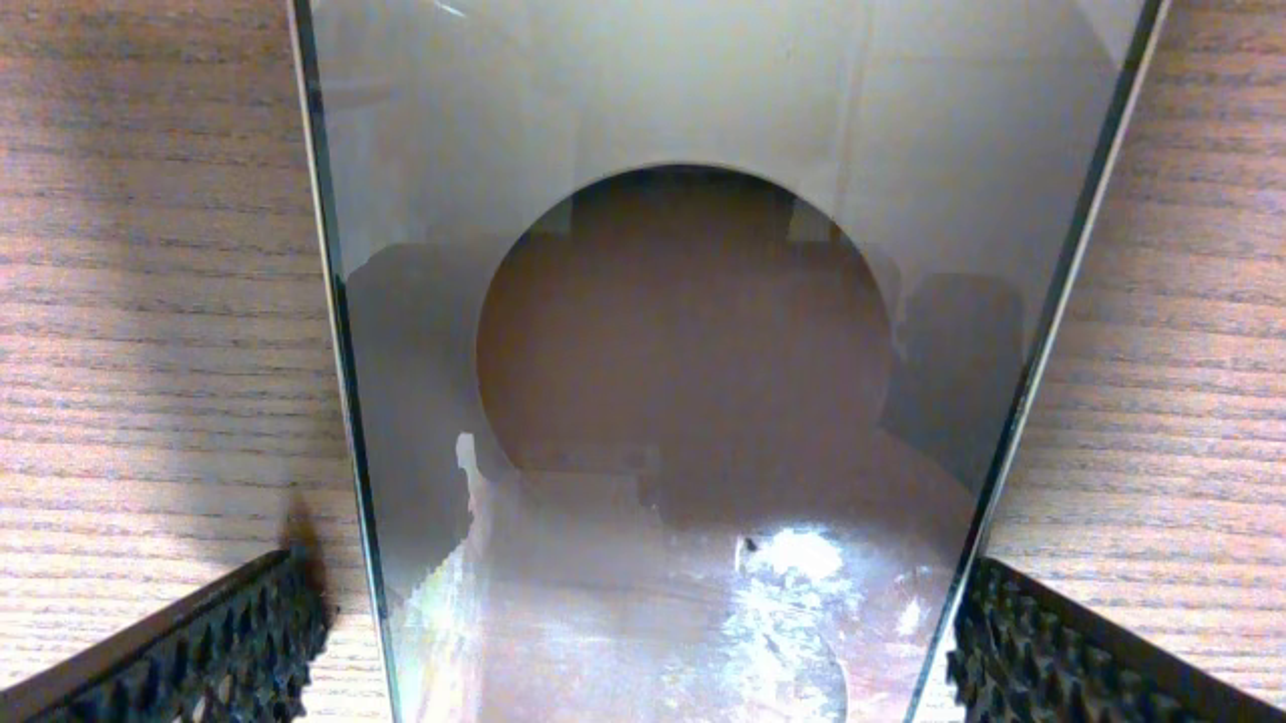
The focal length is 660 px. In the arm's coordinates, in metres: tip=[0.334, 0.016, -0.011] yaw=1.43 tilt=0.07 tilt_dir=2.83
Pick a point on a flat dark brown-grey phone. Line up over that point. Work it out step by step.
Flat dark brown-grey phone: at (684, 442)
Spot straight below the gripper: (641, 592)
Gap right in the image ≈ 0.005 m
Gap up in the image ≈ 0.027 m
Image right, in the arm's axes = (cos(yaw), sin(yaw)) = (cos(1.43), sin(1.43)) = (0.140, 0.990)
Image up, in the arm's axes = (-sin(yaw), cos(yaw)) = (-0.990, 0.140)
Move = gap right × image right + gap up × image up = 0.005 × (0.140, 0.990) + 0.027 × (-0.990, 0.140) = (-0.026, 0.009) m
New position = tip + move = (0.334, 0.016) + (-0.026, 0.009) = (0.308, 0.025) m
Distance to move = √((-0.026)² + 0.009²) = 0.028 m
Lined up before moving (within 0.02 m)? 0.028 ≥ 0.02, so no
